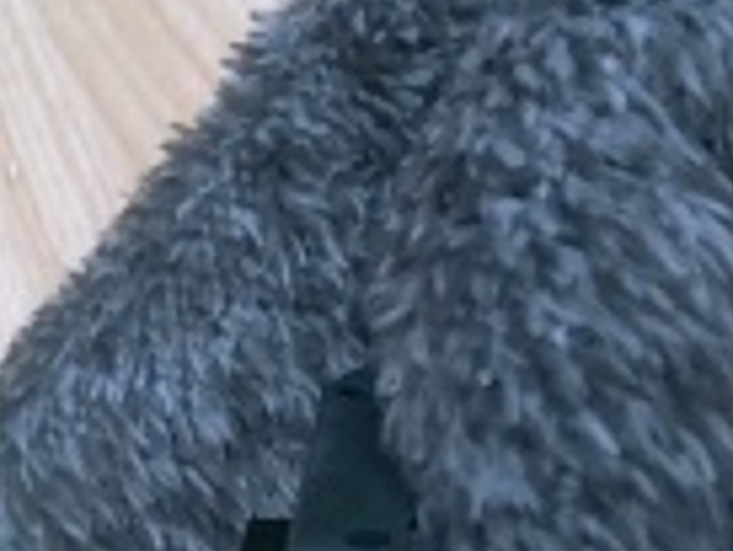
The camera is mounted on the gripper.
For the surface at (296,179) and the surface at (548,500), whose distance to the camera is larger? The surface at (296,179)
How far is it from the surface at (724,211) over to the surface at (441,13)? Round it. Approx. 1 inch
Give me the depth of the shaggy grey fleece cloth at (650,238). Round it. Approx. 3 inches
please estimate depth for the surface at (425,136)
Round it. Approx. 3 inches
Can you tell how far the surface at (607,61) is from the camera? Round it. Approx. 3 inches
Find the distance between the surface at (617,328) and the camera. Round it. Approx. 3 inches
